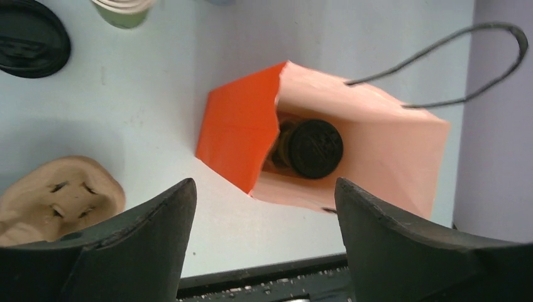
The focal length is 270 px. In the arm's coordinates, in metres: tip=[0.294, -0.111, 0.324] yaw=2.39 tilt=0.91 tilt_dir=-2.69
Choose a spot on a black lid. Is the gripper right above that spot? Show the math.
Black lid: at (315, 141)
Where the gripper would land: (183, 154)
Offset right in the image ≈ 0.166 m
Offset up in the image ≈ 0.020 m
Image right, in the arm's axes = (cos(yaw), sin(yaw)) = (cos(2.39), sin(2.39)) = (-0.731, 0.683)
Image up, in the arm's axes = (-sin(yaw), cos(yaw)) = (-0.683, -0.731)
Move = offset right * image right + offset up * image up = 0.166 * (-0.731, 0.683) + 0.020 * (-0.683, -0.731) = (-0.135, 0.099) m
Target = tip + move = (0.294, -0.111) + (-0.135, 0.099) = (0.159, -0.012) m
Length of the move = sqrt((-0.135)^2 + 0.099^2) = 0.167 m
Lined up (within 0.02 m)? 0.167 >= 0.02, so no
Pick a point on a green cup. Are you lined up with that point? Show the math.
Green cup: at (126, 20)
Where the gripper would land: (183, 154)
Offset right in the image ≈ -0.075 m
Offset up in the image ≈ 0.174 m
Image right, in the arm's axes = (cos(yaw), sin(yaw)) = (cos(2.39), sin(2.39)) = (-0.731, 0.683)
Image up, in the arm's axes = (-sin(yaw), cos(yaw)) = (-0.683, -0.731)
Move = offset right * image right + offset up * image up = -0.075 * (-0.731, 0.683) + 0.174 * (-0.683, -0.731) = (-0.064, -0.178) m
Target = tip + move = (0.294, -0.111) + (-0.064, -0.178) = (0.230, -0.289) m
Length of the move = sqrt((-0.064)^2 + (-0.178)^2) = 0.189 m
Lined up (within 0.02 m)? 0.189 >= 0.02, so no
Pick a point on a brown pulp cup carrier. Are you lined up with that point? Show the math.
Brown pulp cup carrier: at (67, 196)
Where the gripper would land: (183, 154)
Offset right in the image ≈ -0.151 m
Offset up in the image ≈ -0.048 m
Image right, in the arm's axes = (cos(yaw), sin(yaw)) = (cos(2.39), sin(2.39)) = (-0.731, 0.683)
Image up, in the arm's axes = (-sin(yaw), cos(yaw)) = (-0.683, -0.731)
Move = offset right * image right + offset up * image up = -0.151 * (-0.731, 0.683) + (-0.048) * (-0.683, -0.731) = (0.143, -0.068) m
Target = tip + move = (0.294, -0.111) + (0.143, -0.068) = (0.437, -0.179) m
Length of the move = sqrt(0.143^2 + (-0.068)^2) = 0.158 m
Lined up (within 0.02 m)? 0.158 >= 0.02, so no
